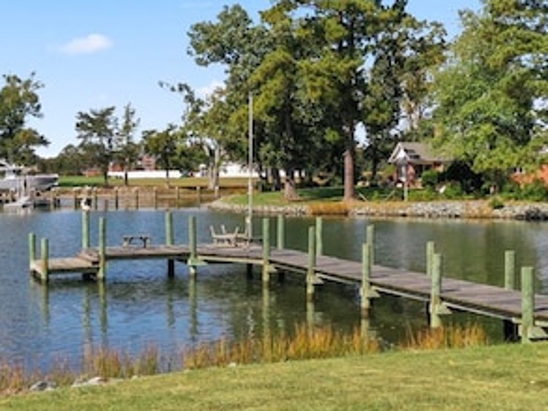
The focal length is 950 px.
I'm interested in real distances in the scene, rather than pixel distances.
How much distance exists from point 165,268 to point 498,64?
31.2 metres

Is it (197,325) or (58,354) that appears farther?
(197,325)

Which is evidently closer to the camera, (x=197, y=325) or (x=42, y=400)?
(x=42, y=400)

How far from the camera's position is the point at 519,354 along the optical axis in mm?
15048

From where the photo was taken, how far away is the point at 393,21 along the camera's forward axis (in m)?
76.9

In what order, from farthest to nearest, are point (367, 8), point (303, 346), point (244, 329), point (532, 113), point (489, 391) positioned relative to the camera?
point (367, 8), point (532, 113), point (244, 329), point (303, 346), point (489, 391)

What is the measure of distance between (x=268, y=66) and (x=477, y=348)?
64705 millimetres

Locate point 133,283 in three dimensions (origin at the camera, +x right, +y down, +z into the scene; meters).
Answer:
(-5.37, 2.97, 36.14)

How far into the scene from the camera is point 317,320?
27.5 m

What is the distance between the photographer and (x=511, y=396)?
37.4 ft

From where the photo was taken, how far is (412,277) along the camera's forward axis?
2949cm

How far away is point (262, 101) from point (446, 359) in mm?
66775

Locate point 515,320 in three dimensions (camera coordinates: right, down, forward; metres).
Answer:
(5.35, 2.57, 21.37)

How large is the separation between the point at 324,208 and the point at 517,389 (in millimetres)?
65184

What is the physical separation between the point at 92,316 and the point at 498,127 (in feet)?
167

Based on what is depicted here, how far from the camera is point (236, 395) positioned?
39.3 feet

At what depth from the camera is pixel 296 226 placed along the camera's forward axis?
220 ft

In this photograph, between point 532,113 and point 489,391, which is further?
point 532,113

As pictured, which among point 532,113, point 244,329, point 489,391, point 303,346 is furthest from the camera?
point 532,113

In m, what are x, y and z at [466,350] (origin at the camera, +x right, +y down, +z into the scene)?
(3.24, 2.45, 16.12)

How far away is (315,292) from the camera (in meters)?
33.0

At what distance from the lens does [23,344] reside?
23251mm

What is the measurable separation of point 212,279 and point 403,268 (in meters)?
7.59
